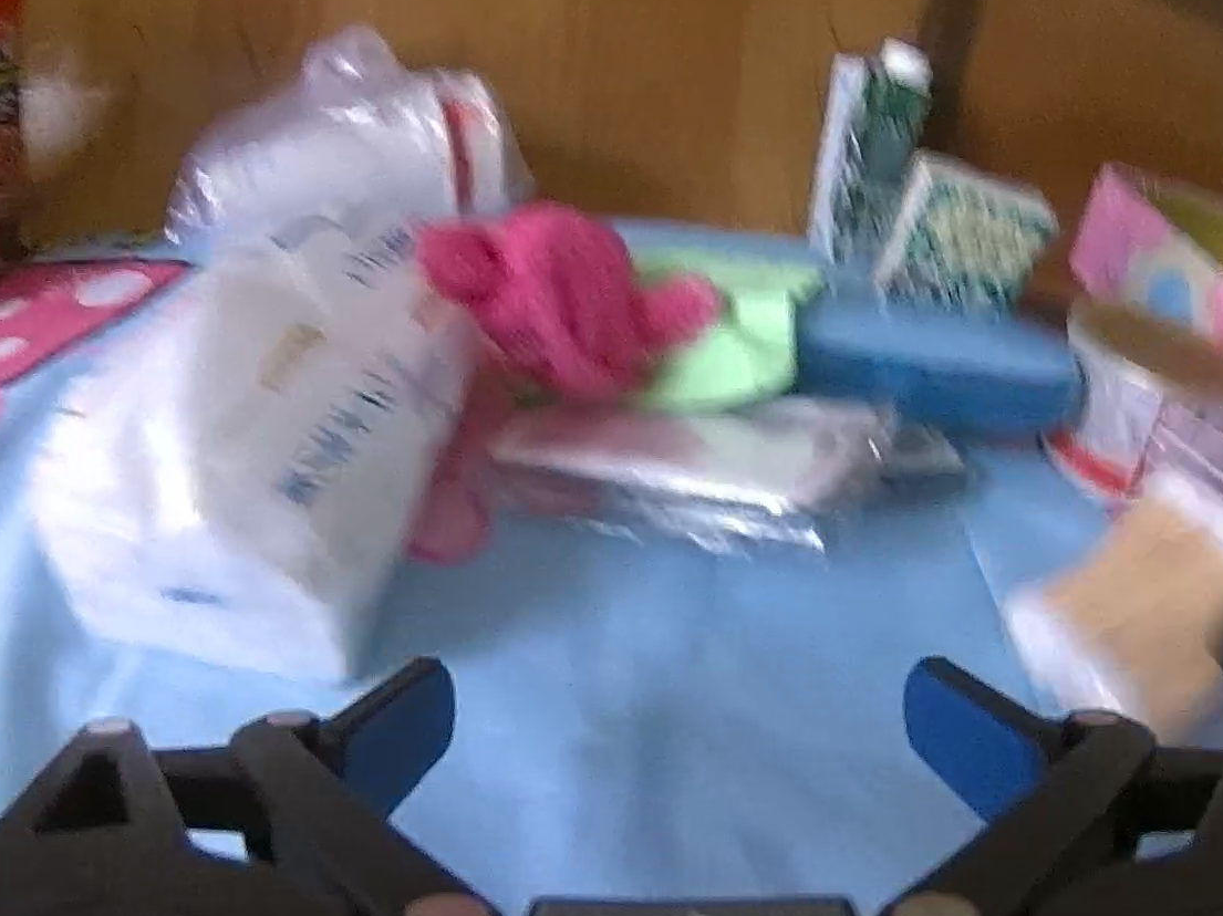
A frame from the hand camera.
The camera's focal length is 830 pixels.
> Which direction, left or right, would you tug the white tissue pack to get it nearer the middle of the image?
right
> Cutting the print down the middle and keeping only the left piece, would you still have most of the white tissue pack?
yes
